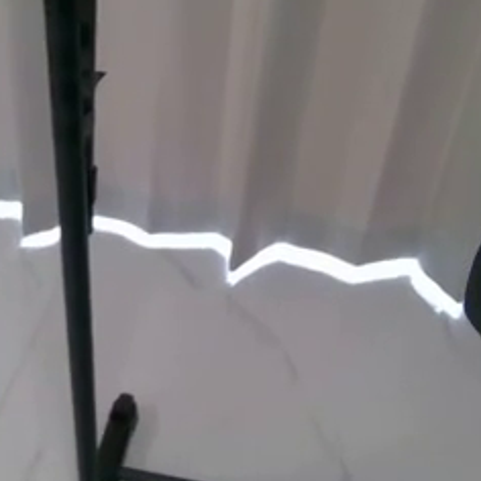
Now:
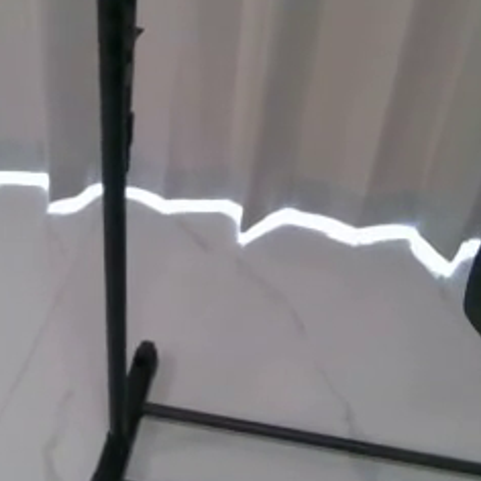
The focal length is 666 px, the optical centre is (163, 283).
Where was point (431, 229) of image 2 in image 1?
[436, 265]
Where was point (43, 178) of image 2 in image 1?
[17, 208]
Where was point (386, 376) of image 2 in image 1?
[387, 433]
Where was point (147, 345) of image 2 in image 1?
[126, 398]
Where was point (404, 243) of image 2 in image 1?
[406, 280]
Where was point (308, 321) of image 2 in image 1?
[303, 368]
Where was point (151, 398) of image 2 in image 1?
[128, 462]
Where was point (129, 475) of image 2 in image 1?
out of view
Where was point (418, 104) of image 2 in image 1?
[423, 133]
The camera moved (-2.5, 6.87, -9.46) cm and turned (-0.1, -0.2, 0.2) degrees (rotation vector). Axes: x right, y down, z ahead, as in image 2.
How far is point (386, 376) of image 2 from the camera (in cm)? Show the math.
Same point in image 1: (387, 433)
Lens distortion: small
Corrected for the turn = (387, 433) rotated by (0.1, 0.2, -0.2) degrees = (390, 431)
Shift in y = 431 - 376 = 55 px
Pixels from centre = 431 - 283 = 148 px
Depth = (focal length * move down - pixels from centre * move ahead) / shift = (666 * 6.87 - 148 * (-9.46)) / 55 = (4575.42 - (-1400.08)) / 55 = 5975.5 / 55 = 108.6 cm
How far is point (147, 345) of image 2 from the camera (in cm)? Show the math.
Same point in image 1: (126, 398)
Lens distortion: small
Corrected for the turn = (126, 398) rotated by (0.1, 0.2, -0.2) degrees = (129, 397)
Shift in y = 397 - 345 = 52 px
Pixels from centre = 397 - 283 = 114 px
Depth = (focal length * move down - pixels from centre * move ahead) / shift = (666 * 6.87 - 114 * (-9.46)) / 52 = (4575.42 - (-1078.44)) / 52 = 5653.86 / 52 = 108.7 cm
